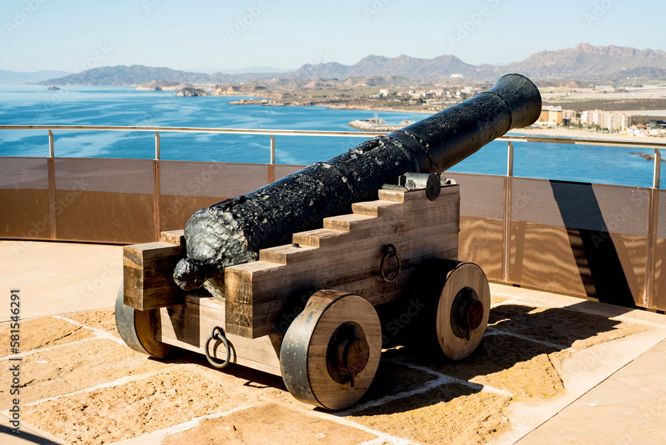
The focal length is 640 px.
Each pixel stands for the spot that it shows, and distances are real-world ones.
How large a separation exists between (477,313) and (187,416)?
1.96 m

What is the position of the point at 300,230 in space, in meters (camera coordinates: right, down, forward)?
(-0.19, 0.05, 3.65)

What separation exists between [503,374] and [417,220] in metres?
1.09

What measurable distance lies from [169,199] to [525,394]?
16.8 feet

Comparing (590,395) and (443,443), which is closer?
(443,443)

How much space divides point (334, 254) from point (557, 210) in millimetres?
3109

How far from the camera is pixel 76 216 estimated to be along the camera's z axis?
25.7ft

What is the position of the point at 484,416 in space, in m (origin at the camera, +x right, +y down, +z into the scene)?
(0.78, 1.00, 3.29)

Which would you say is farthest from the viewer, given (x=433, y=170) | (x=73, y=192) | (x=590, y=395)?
(x=73, y=192)

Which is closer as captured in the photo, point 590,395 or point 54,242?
point 590,395

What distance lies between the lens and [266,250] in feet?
10.8

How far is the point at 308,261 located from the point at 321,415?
2.63ft

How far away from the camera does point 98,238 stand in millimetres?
7836

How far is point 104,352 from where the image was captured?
14.2ft

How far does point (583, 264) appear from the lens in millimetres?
5727

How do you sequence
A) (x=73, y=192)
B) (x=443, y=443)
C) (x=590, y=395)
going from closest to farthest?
(x=443, y=443)
(x=590, y=395)
(x=73, y=192)

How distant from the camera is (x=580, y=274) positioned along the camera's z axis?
576cm

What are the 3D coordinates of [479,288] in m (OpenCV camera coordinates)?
(1.00, 0.45, 4.34)

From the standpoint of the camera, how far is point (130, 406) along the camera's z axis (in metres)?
3.43

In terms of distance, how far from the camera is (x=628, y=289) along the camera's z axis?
5.50 meters

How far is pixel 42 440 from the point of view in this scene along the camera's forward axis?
9.85ft

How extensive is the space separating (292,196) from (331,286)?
564 millimetres

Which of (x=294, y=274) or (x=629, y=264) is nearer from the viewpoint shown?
(x=294, y=274)
